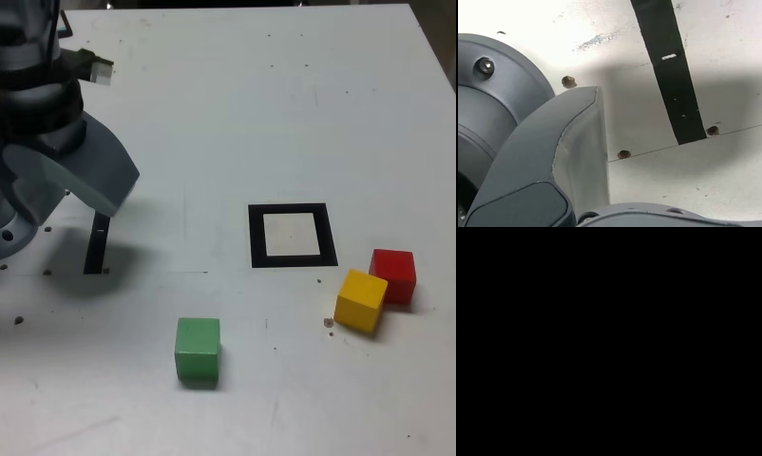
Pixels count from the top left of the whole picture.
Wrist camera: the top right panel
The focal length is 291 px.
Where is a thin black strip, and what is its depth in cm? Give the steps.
Pixel: (661, 42)
Edge pixels: (645, 42), (679, 31)
Size in the image = √((679 − 645)² + (42 − 31)²) = 36 px
Physical size ≈ 2.0 cm
Depth = focal length × physical size ÷ size in the image = 291 × 2.0 ÷ 36 = 16.2 cm
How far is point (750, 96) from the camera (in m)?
0.182
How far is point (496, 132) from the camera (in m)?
0.155
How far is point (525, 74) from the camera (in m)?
0.171
